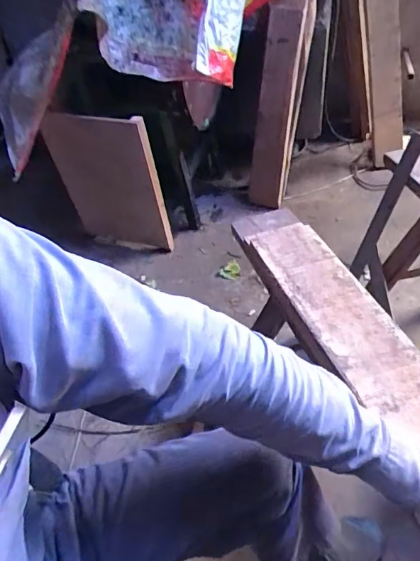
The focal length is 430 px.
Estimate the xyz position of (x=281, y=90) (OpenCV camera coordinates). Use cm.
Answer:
(22.2, -59.1, 135.3)

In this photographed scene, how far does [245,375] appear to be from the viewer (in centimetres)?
37.0

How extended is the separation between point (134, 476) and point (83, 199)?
3.770 feet

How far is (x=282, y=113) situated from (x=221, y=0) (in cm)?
45.4

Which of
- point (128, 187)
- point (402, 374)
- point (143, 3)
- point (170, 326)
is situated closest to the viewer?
point (170, 326)

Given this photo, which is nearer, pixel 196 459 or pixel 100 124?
pixel 196 459

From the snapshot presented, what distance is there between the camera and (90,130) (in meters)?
1.31

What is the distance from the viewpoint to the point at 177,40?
1205 mm

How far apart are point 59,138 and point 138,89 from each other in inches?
12.77

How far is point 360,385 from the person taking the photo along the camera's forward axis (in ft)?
1.86

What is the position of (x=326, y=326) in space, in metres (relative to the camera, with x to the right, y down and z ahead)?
(0.171, 0.067, 0.638)

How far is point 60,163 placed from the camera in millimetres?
1428

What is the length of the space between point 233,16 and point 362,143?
0.98 m

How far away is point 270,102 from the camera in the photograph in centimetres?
141.2

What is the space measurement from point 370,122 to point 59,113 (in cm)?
118.6

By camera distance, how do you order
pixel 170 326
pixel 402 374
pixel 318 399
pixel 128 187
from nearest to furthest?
pixel 170 326 → pixel 318 399 → pixel 402 374 → pixel 128 187

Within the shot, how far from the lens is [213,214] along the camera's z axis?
1773 millimetres

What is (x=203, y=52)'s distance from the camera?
1.02 m

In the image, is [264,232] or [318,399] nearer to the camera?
[318,399]

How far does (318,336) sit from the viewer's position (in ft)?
2.06

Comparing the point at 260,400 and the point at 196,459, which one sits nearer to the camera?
the point at 260,400

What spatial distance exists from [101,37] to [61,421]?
3.257ft

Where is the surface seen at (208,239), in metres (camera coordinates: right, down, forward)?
(-0.007, -0.151, 1.609)
